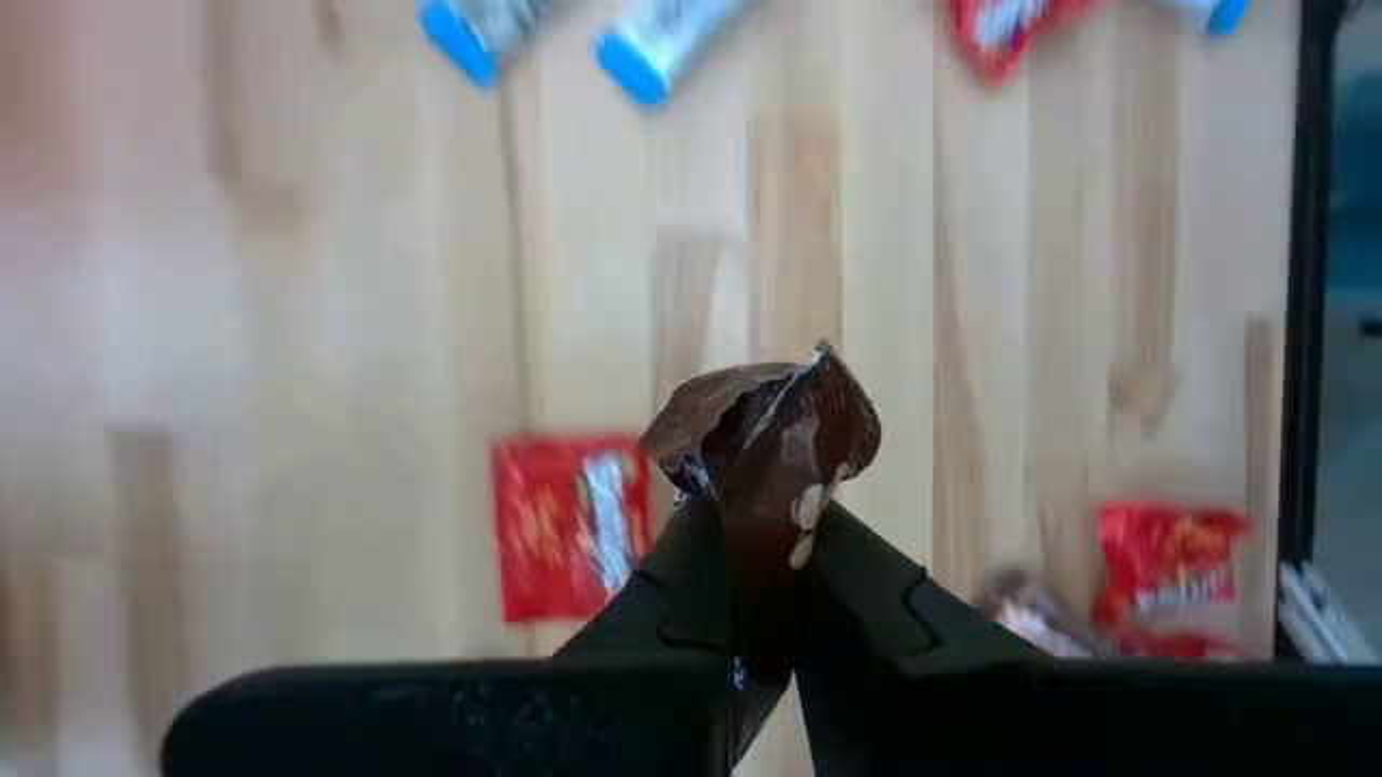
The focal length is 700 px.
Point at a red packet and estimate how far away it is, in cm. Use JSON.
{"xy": [573, 532], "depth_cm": 30.2}
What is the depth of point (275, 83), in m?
0.279
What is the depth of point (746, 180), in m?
0.307
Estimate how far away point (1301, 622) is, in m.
0.346
